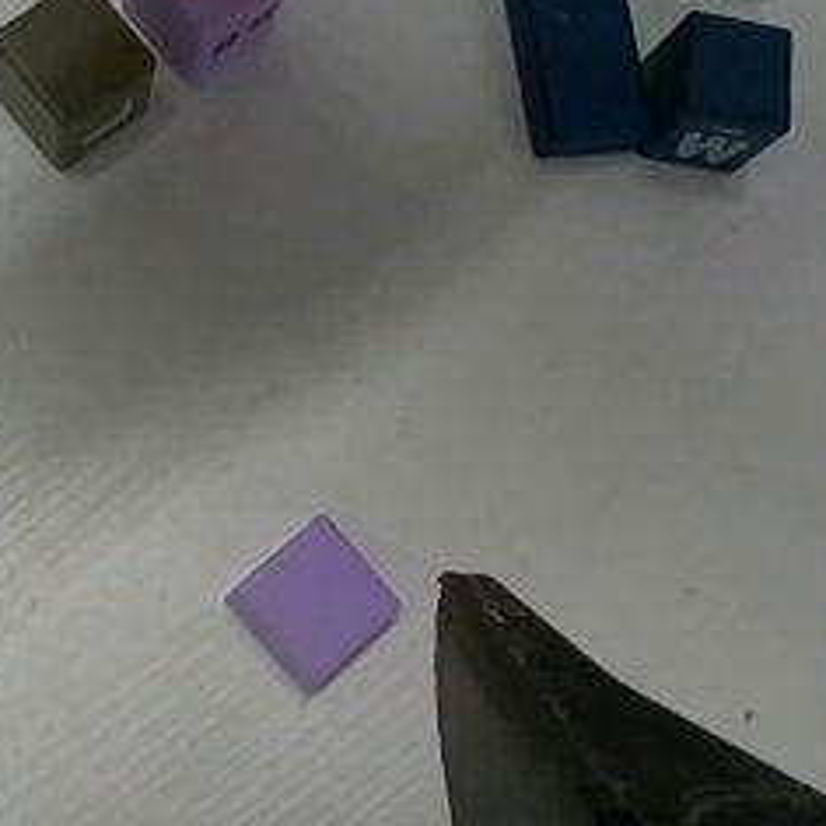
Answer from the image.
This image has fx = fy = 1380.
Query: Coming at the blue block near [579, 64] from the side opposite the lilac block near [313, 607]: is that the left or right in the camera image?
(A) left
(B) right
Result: (B) right
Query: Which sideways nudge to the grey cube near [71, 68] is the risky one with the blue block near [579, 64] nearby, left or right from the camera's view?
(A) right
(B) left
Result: (A) right
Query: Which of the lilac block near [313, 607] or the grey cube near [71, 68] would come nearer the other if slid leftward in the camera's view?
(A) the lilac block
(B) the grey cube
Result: (A) the lilac block
